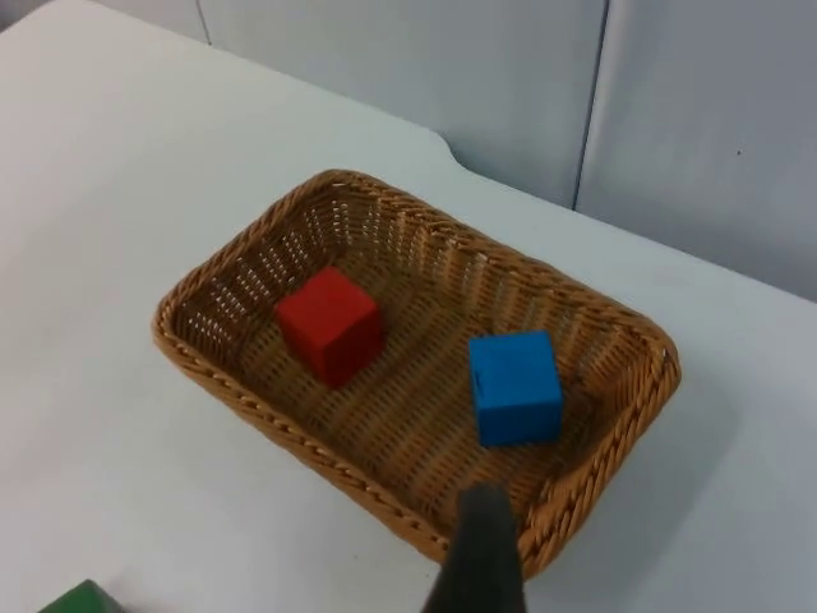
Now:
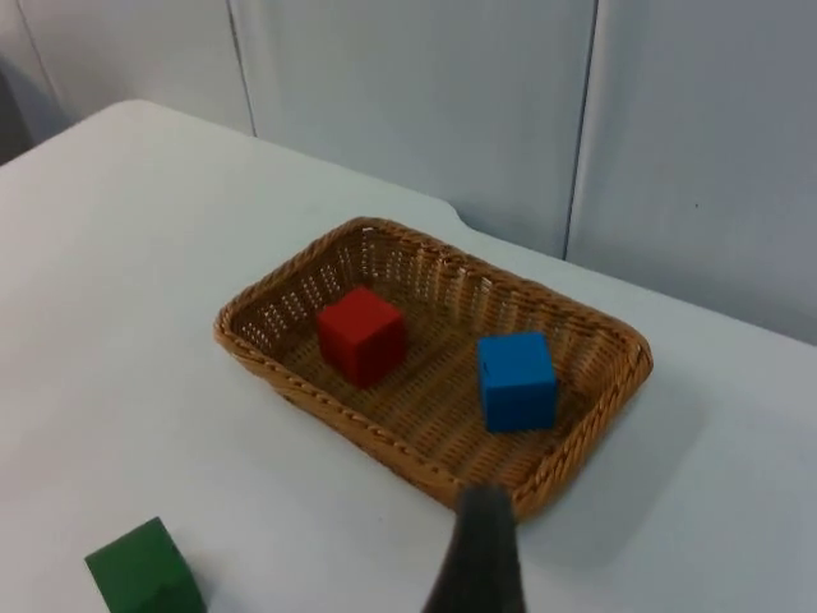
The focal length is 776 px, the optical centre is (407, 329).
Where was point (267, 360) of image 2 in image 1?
[215, 372]
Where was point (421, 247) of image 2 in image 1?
[403, 210]
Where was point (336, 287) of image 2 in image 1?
[303, 256]
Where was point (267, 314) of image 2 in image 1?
[219, 299]
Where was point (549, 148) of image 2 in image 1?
[559, 77]
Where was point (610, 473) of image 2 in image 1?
[624, 496]
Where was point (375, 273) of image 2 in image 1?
[350, 237]
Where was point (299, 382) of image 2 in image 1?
[253, 402]
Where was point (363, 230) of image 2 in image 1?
[333, 186]
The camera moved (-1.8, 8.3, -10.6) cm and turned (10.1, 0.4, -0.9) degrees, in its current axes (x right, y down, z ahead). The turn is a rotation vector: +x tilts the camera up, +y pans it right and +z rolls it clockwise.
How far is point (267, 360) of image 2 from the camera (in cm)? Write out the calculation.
Match in image 1: (215, 372)
Lens distortion: small
With the camera's turn undone = (215, 372) rotated by (-10.1, -0.4, 0.9) degrees = (202, 509)
Shift in y = 509 - 360 = 149 px
Pixels from centre = 509 - 329 = 180 px
Depth = (focal length · move down - pixels from centre · move ahead) / shift = (776 · 8.3 - 180 · (-10.6)) / 149 = (6440.8 - (-1908)) / 149 = 8348.8 / 149 = 56.0 cm
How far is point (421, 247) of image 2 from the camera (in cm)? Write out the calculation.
Match in image 1: (403, 210)
Lens distortion: small
With the camera's turn undone = (403, 210) rotated by (-10.1, -0.4, 0.9) degrees = (398, 348)
Shift in y = 348 - 247 = 101 px
Pixels from centre = 348 - 329 = 19 px
Depth = (focal length · move down - pixels from centre · move ahead) / shift = (776 · 8.3 - 19 · (-10.6)) / 101 = (6440.8 - (-201.4)) / 101 = 6642.2 / 101 = 65.8 cm
